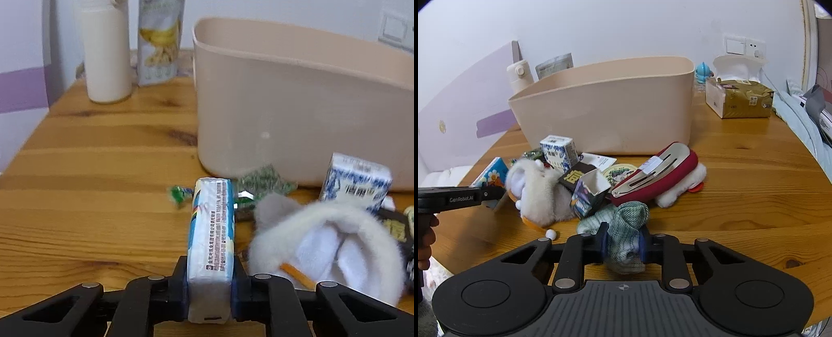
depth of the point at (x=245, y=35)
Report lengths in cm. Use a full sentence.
In camera coordinates, the point at (x=245, y=35) has a depth of 36.2cm.
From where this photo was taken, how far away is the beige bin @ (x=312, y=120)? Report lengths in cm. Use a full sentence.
From the viewpoint of this photo, the beige bin @ (x=312, y=120) is 21.7cm away.
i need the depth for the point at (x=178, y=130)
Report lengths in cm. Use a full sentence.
The point at (x=178, y=130) sits 34.8cm from the camera.
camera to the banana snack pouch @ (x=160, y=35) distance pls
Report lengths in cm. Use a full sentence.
The distance from the camera to the banana snack pouch @ (x=160, y=35) is 43.0cm.
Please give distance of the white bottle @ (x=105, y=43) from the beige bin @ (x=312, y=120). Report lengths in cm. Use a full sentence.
The vector from the white bottle @ (x=105, y=43) to the beige bin @ (x=312, y=120) has a length of 27.9cm.
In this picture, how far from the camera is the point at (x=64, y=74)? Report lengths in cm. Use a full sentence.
Looking through the camera, the point at (x=64, y=74) is about 65.1cm away.
